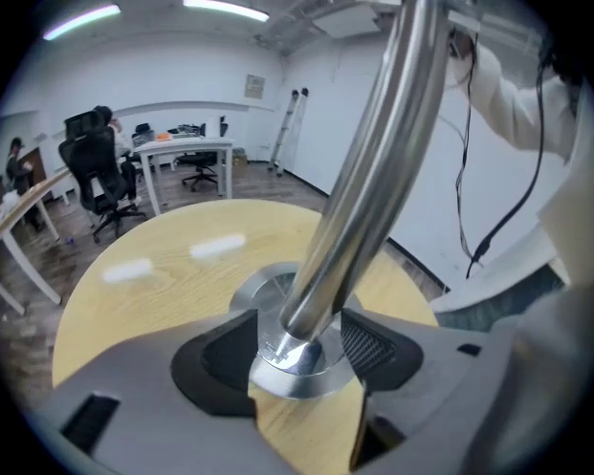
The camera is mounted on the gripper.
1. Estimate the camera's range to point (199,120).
approx. 2.36 m
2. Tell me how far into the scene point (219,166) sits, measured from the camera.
approx. 1.69 m
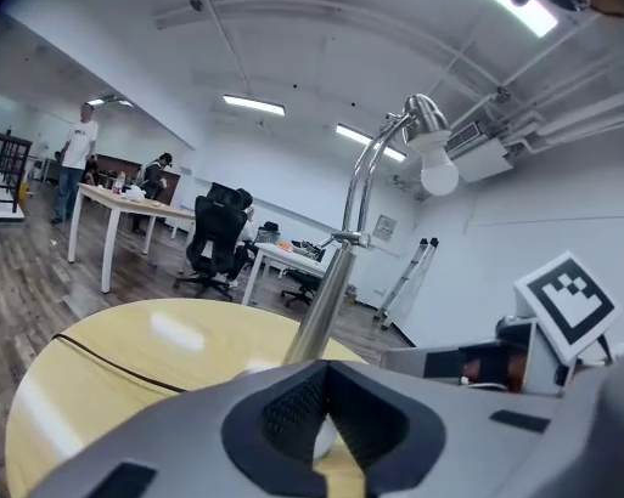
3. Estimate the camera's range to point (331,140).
approx. 3.88 m
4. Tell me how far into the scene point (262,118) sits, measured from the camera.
approx. 3.91 m
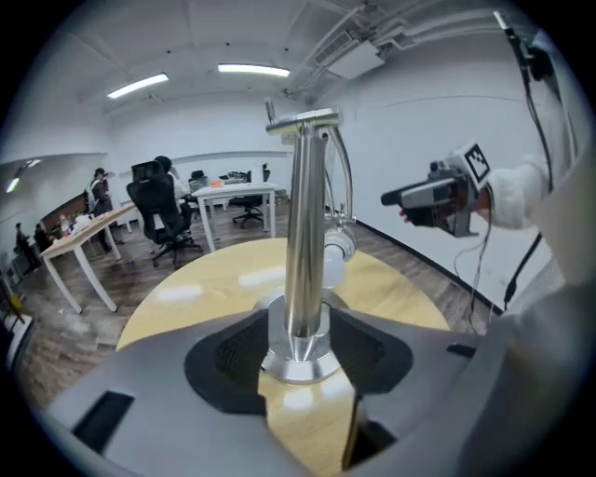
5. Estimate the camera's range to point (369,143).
approx. 2.04 m
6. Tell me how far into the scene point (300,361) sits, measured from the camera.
approx. 0.13 m
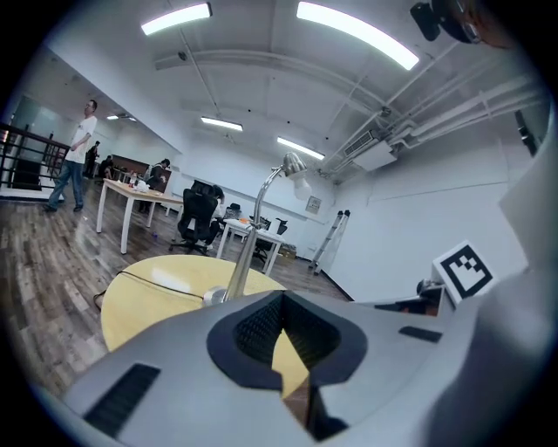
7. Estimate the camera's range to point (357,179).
approx. 3.41 m
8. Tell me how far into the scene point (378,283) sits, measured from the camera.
approx. 1.79 m
